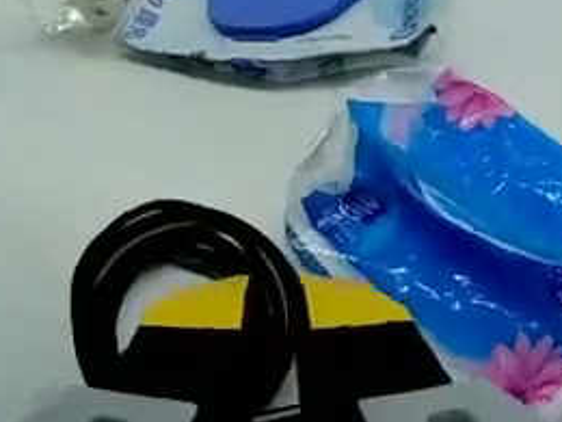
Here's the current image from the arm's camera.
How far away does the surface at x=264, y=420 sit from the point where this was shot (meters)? 0.160 meters
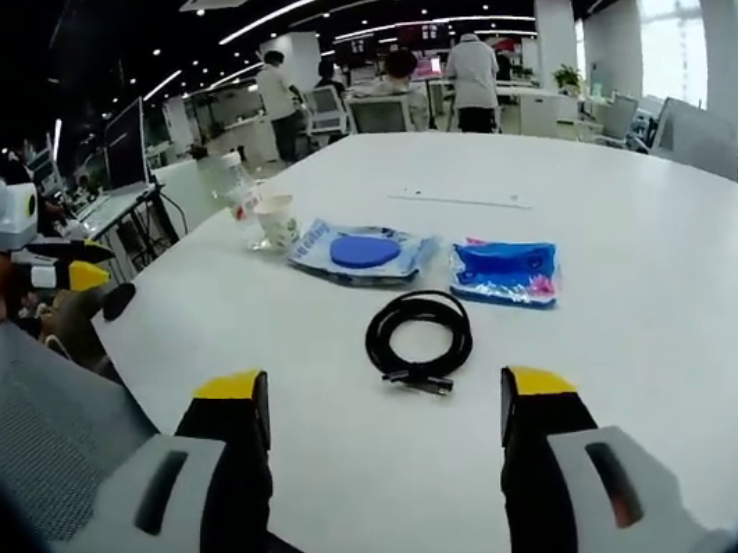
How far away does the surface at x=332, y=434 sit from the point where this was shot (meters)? 0.228 meters
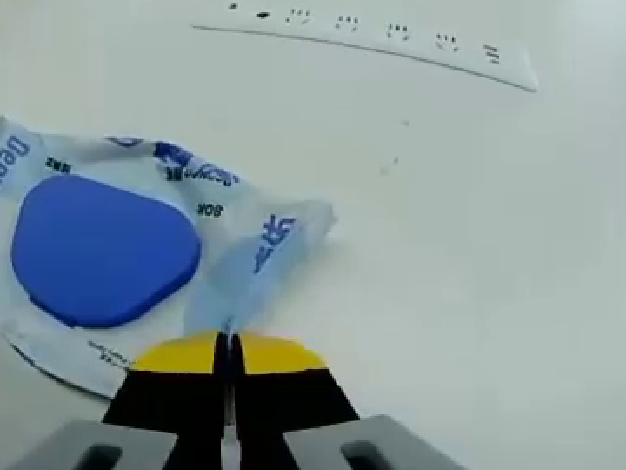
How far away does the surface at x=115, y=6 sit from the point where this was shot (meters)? 0.286 meters
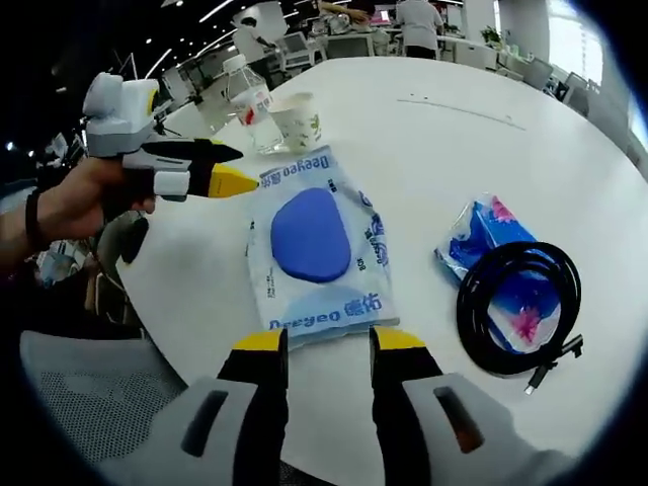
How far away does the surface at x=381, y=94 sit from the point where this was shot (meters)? 0.385 meters
